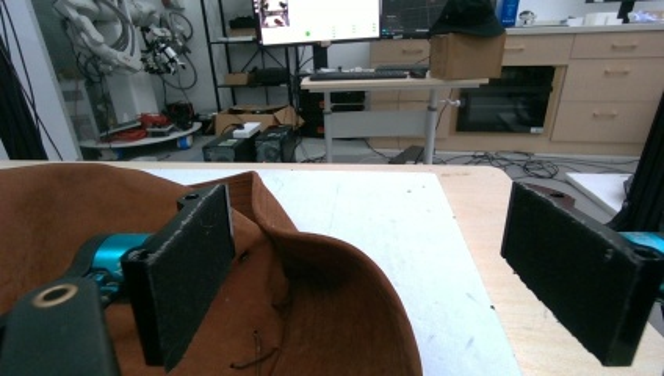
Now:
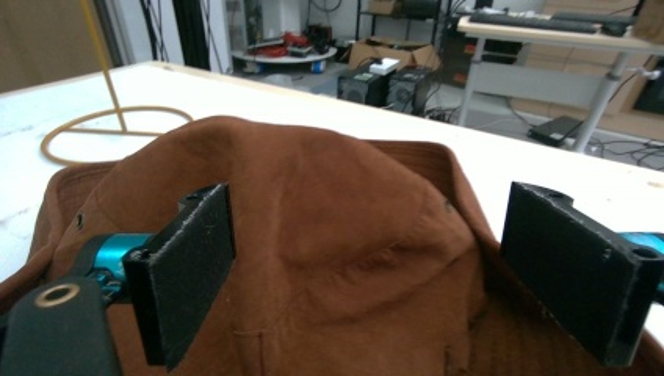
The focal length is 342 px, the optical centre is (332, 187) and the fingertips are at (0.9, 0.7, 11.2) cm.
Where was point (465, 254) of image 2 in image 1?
[255, 247]
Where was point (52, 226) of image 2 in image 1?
out of view
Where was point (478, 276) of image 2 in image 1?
[276, 264]
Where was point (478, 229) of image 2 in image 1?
[266, 224]
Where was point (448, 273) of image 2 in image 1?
[242, 266]
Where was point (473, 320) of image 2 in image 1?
[281, 303]
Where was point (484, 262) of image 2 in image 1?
[279, 252]
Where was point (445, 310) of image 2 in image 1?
[248, 300]
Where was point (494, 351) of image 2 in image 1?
[304, 325]
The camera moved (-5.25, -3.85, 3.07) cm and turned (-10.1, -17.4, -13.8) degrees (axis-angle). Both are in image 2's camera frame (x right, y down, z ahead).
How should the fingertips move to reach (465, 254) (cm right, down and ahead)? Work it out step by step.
Match in image 1: (255, 247)
Lens distortion: small
With the camera's turn undone = (255, 247) rotated by (10.1, 17.4, 13.8) degrees = (355, 179)
Parallax in x = 355 - 465 = -110 px
Pixels from centre = 355 - 332 = 23 px
Depth = (focal length * move right - pixels from centre * move ahead) / parallax = (342 * (-5.25) - 23 * 3.07) / (-110) = (-1795.5 - 70.61) / (-110) = -1866.11 / (-110) = 17.0 cm
Right of the camera = (x - centre x) * depth / focal length = (465 - 332) * 17.0 / 342 = 6.6 cm
Down from the camera = (y - centre y) * depth / focal length = (254 - 187) * 17.0 / 342 = 3.3 cm
Offset = (right, down, depth) - fingertips = (6.6, 3.3, 17.0) - (0.9, 0.7, 11.2) = (5.7, 2.6, 5.8) cm
Between the fingers? no
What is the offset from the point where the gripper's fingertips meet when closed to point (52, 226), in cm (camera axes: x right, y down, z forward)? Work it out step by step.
Match in image 1: out of view, so can't triangulate
Depth ~ 16.5 cm
Right of the camera ~ -13.7 cm
Down from the camera ~ 1.9 cm
Offset = (right, down, depth) - fingertips = (-13.7, 1.9, 16.5) - (0.9, 0.7, 11.2) = (-14.6, 1.2, 5.3) cm
Between the fingers? no
